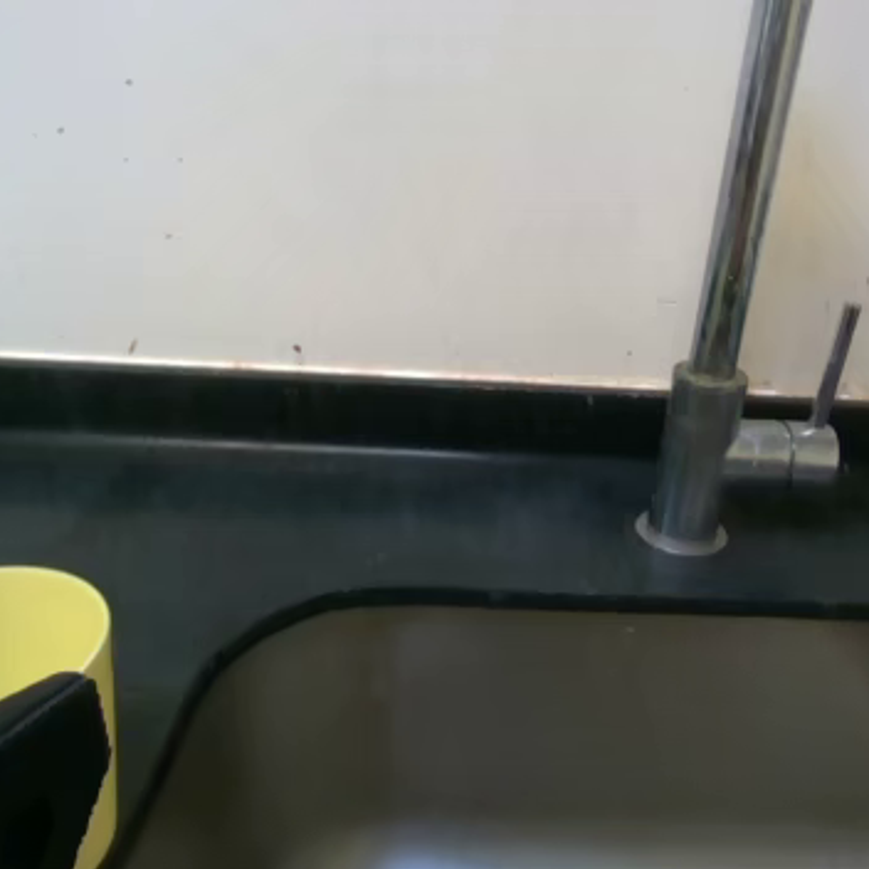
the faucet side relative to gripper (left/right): Right
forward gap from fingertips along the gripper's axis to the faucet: 29.1 centimetres
